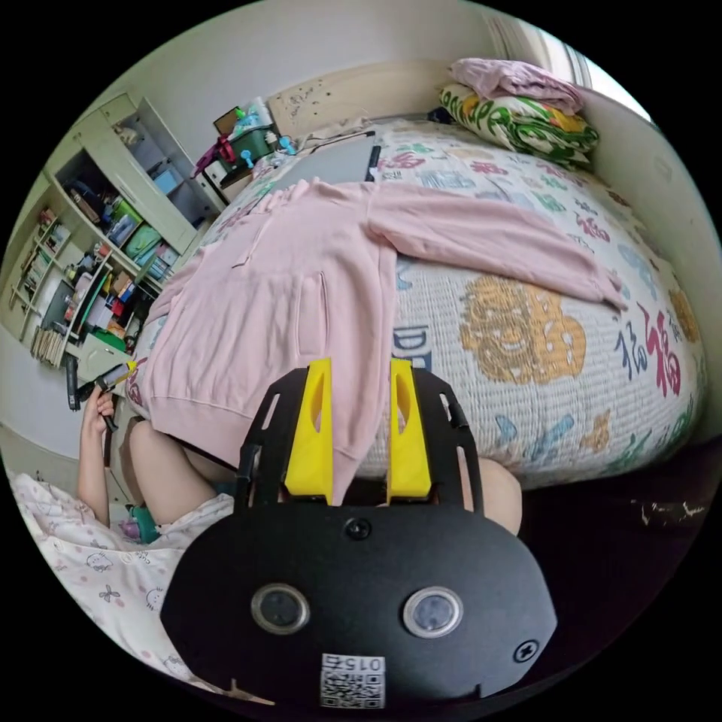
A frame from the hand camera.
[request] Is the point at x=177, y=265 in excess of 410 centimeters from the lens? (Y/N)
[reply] N.
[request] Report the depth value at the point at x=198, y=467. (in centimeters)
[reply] 43.1 centimeters.
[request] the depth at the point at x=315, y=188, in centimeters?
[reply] 55.1 centimeters.
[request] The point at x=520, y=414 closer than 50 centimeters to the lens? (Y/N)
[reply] Y.
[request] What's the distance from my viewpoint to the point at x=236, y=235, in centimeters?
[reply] 60.9 centimeters.
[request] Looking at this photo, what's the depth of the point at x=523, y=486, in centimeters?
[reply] 26.1 centimeters.
